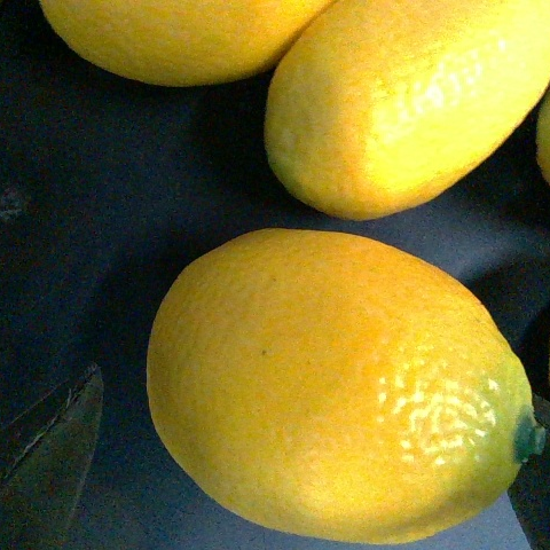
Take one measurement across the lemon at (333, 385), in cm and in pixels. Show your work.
Real size ≈ 7.5 cm
Endpoints: (148, 355), (535, 419)
Size in the image = sqrt((535 - 148)^2 + (419 - 355)^2) = 392 px
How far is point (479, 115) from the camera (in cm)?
9.3
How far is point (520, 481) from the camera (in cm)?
8.7
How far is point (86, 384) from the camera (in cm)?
9.0
